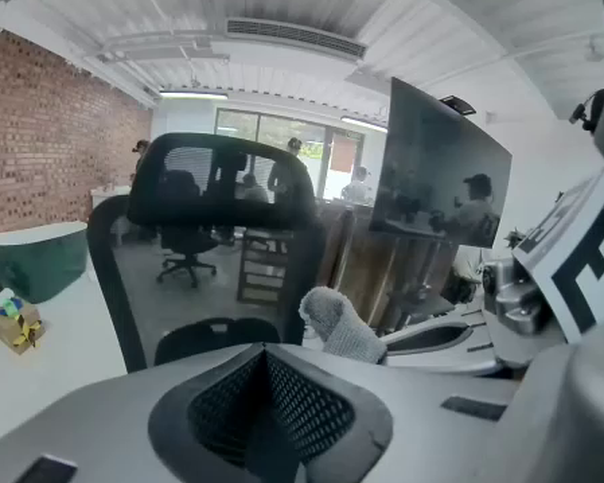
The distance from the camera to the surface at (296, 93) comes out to 322 cm.
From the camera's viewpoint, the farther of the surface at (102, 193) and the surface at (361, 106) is the surface at (361, 106).
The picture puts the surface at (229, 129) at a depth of 371 cm.
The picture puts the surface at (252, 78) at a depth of 268 cm.
